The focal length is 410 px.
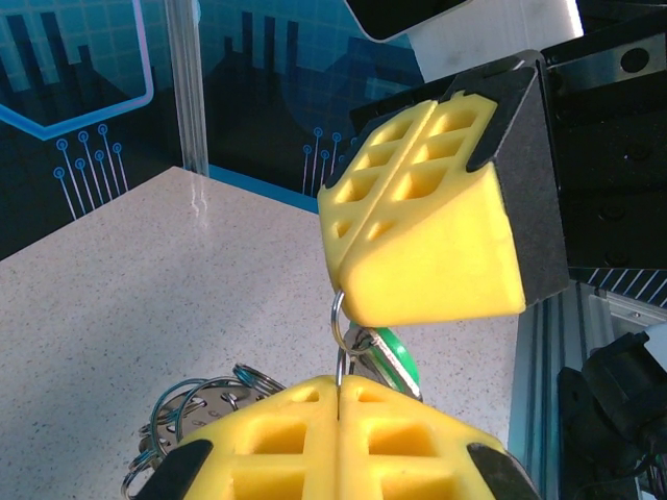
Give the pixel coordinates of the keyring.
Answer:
(338, 331)

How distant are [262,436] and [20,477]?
43.2 centimetres

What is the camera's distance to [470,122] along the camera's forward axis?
100 mm

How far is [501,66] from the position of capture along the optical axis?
0.351 ft

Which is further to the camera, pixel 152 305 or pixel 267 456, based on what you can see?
pixel 152 305

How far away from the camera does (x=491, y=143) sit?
8.4cm

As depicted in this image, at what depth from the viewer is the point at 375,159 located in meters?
0.11

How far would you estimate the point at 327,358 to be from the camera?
503mm

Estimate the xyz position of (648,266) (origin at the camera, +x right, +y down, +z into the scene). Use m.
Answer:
(0.091, 0.005, 0.115)

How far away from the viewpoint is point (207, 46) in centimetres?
73.1

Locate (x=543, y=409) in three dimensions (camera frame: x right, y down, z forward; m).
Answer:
(0.251, 0.192, 0.480)

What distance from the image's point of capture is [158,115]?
756 mm

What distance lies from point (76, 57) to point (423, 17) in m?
0.64

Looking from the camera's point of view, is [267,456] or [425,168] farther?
[425,168]

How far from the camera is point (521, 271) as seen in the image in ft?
0.29

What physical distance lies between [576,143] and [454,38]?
0.178ft

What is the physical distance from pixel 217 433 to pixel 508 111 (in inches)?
3.42

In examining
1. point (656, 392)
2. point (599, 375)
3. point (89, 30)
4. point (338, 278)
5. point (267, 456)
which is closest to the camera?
point (267, 456)
